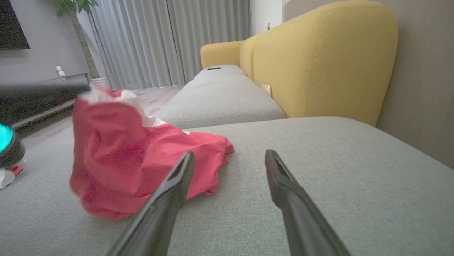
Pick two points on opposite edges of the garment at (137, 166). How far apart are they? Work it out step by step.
Real span ≈ 15.8 cm
Opposite edges: (115, 219), (157, 119)
Span in pixels = sqrt((157 - 115)^2 + (219 - 119)^2) = 108 px
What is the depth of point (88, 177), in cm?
19.5
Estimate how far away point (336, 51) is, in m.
0.523
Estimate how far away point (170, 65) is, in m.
3.607
